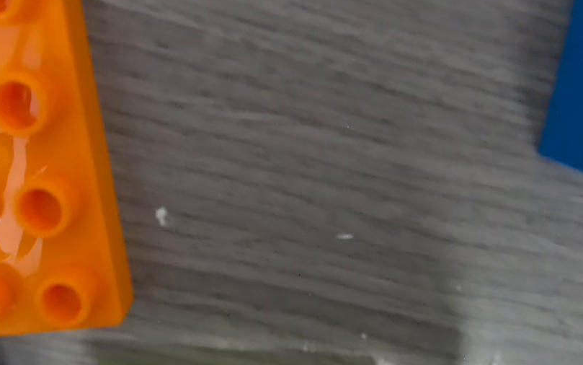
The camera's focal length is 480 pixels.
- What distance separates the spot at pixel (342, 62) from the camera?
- 9.0cm
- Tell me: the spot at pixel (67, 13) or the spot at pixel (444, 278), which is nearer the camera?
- the spot at pixel (67, 13)
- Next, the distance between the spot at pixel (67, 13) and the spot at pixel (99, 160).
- 2.2cm
